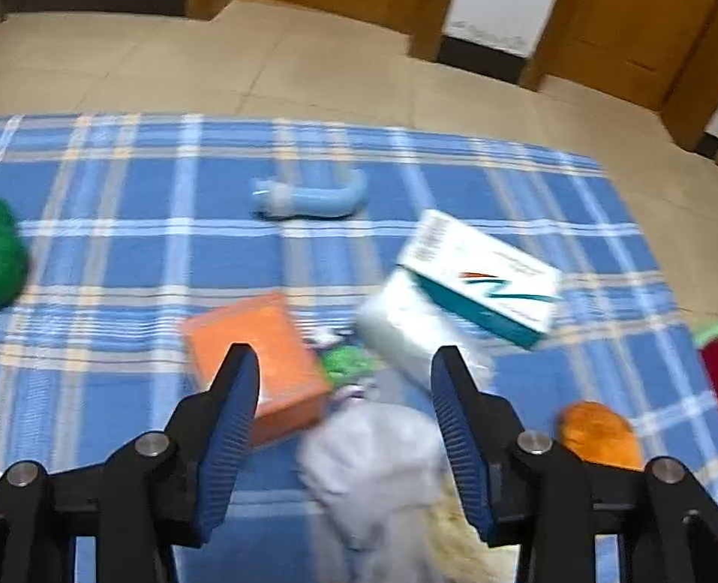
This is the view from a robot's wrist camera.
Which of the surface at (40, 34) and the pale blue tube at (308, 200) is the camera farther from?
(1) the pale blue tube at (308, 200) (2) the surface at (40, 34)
2
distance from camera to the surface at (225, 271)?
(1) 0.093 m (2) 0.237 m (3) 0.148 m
2
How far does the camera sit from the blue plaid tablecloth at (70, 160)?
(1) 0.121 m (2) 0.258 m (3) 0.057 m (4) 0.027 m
2
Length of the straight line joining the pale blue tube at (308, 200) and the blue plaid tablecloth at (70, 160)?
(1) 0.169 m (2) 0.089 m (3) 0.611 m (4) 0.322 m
1
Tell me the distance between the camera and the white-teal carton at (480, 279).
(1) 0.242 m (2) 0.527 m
1
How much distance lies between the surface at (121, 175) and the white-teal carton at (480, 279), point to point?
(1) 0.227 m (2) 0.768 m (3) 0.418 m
1
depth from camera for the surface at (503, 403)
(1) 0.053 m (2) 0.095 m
2
